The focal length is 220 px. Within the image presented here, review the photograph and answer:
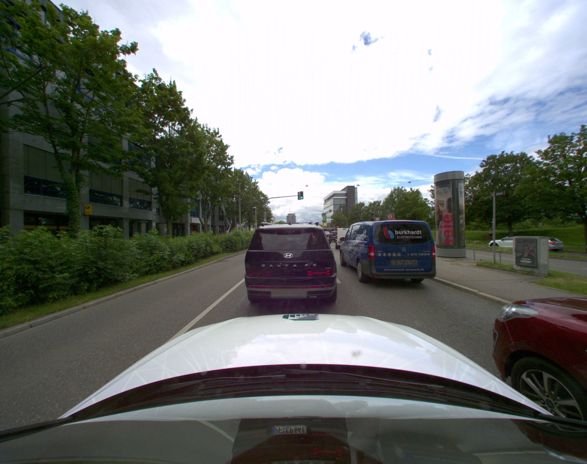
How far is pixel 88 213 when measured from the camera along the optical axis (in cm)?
1579

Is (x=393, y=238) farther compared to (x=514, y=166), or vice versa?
(x=514, y=166)

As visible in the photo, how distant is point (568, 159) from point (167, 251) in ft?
118

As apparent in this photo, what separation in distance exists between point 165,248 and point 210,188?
18.2 metres

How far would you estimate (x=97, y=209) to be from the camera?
1681 cm

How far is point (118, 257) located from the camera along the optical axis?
6613 millimetres

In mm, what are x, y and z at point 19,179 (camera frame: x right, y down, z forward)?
(-15367, -2795, 12121)

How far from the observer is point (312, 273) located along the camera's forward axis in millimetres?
3923

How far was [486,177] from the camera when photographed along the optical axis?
3201 centimetres

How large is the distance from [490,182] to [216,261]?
143 feet

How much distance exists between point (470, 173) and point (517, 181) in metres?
5.17

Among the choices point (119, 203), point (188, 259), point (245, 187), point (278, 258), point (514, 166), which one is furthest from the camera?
point (245, 187)

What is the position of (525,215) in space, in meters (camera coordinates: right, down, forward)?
(33.49, -2.26, 32.27)

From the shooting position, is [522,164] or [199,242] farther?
[522,164]

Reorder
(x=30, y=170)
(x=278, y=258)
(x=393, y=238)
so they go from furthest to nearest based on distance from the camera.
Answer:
(x=30, y=170) → (x=393, y=238) → (x=278, y=258)

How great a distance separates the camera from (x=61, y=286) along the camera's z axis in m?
4.98

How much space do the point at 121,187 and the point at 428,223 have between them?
77.1 ft

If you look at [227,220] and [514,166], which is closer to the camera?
[514,166]

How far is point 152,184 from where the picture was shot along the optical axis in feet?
54.2

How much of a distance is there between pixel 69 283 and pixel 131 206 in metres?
18.6

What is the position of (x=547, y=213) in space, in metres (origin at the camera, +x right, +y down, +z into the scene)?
(31.70, -2.10, 27.88)

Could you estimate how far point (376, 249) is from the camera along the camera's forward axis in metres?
5.77

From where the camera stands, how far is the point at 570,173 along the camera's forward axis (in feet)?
64.7
